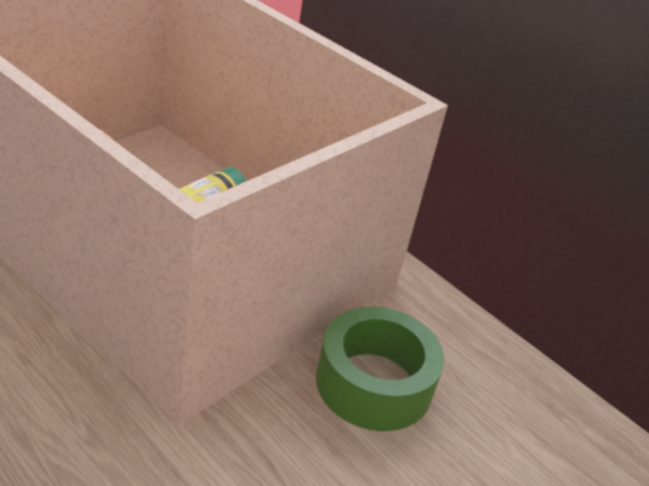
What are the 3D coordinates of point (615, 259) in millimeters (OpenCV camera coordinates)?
(345, 20, 969)

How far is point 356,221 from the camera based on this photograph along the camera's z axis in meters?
0.742

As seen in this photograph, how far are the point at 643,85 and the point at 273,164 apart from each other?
0.411m

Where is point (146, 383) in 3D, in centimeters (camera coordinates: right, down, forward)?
(-15.3, 12.1, 71.1)

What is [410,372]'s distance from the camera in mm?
781

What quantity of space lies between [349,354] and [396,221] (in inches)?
5.41

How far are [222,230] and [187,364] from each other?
0.415 feet

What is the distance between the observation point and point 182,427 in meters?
0.698

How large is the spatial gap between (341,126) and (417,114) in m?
0.126

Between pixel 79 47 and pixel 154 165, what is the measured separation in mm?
160

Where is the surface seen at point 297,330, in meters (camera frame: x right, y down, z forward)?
(-0.025, 0.082, 0.771)

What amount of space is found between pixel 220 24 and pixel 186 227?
0.407 meters

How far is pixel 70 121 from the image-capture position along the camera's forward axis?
2.082 feet

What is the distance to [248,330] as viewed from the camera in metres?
0.700

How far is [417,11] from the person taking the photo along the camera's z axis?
1.065 metres

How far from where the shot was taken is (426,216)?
1.177m

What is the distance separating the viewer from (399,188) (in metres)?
0.773

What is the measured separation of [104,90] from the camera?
0.961 meters
